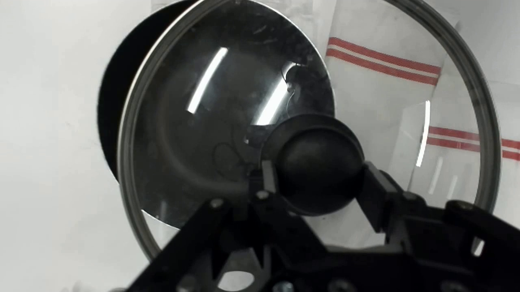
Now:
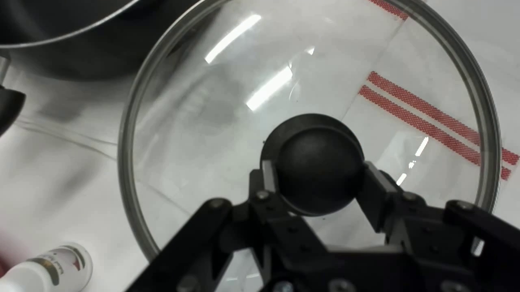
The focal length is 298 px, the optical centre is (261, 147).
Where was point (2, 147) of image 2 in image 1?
hidden
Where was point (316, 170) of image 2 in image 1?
moved
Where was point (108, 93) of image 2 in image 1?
hidden
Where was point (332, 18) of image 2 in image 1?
[388, 100]
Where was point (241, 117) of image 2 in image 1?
hidden
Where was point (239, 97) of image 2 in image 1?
hidden
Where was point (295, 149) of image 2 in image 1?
moved
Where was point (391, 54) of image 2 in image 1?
[435, 109]
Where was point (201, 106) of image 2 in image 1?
hidden
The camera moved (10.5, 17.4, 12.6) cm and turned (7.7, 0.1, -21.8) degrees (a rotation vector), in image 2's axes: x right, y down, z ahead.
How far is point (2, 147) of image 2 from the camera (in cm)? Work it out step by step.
Same point in image 1: hidden, so can't triangulate
Estimated depth ≈ 27.8 cm
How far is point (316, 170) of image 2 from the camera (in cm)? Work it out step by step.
Same point in image 1: it moved, so can't triangulate
Estimated depth ≈ 15.4 cm
